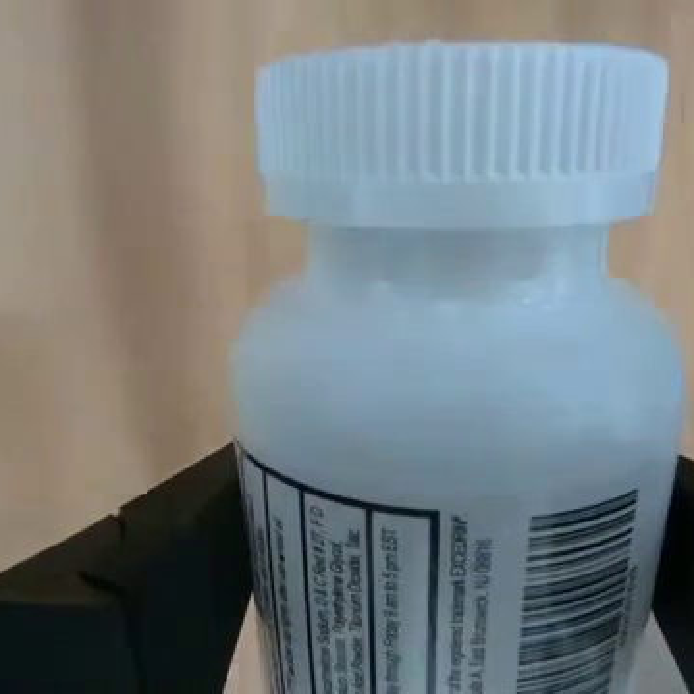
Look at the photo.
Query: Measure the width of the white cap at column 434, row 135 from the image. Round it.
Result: 2 cm
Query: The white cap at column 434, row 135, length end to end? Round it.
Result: 5 cm
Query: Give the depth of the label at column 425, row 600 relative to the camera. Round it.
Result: 7 cm
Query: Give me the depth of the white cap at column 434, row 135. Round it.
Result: 6 cm
